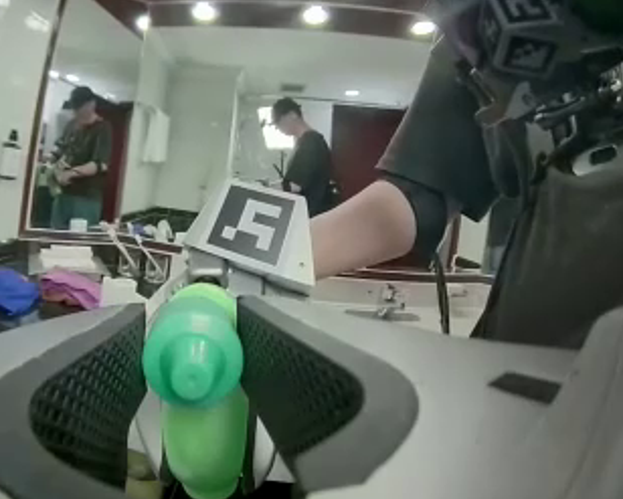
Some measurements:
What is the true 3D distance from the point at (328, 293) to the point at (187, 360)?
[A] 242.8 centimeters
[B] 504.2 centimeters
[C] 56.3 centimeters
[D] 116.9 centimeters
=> D
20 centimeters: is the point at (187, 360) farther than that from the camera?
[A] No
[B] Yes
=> A
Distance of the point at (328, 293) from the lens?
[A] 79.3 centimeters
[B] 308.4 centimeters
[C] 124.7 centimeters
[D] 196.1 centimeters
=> C
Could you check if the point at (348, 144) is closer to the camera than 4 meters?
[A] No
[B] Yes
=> B
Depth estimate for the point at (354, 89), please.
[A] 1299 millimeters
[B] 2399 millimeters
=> B
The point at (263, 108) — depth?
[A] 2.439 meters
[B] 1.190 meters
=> A
